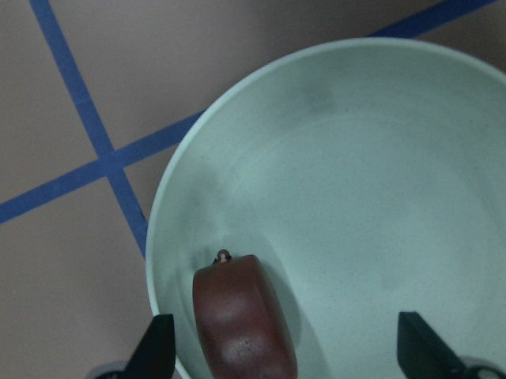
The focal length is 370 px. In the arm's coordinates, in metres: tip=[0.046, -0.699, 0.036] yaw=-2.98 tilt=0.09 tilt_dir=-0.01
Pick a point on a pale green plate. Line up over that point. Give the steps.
Pale green plate: at (349, 166)
Going straight down, the gripper lands at: (283, 321)
Offset right in the image ≈ 0.031 m
Offset up in the image ≈ 0.068 m
Image right, in the arm's axes = (cos(yaw), sin(yaw)) = (cos(-2.98), sin(-2.98)) = (-0.987, -0.161)
Image up, in the arm's axes = (-sin(yaw), cos(yaw)) = (0.161, -0.987)
Move = offset right × image right + offset up × image up = 0.031 × (-0.987, -0.161) + 0.068 × (0.161, -0.987) = (-0.020, -0.072) m
Goal = tip + move = (0.046, -0.699) + (-0.020, -0.072) = (0.026, -0.771) m
Length of the move = √((-0.020)² + (-0.072)²) = 0.075 m
Already lined up (within 0.02 m)? 0.075 ≥ 0.02, so no
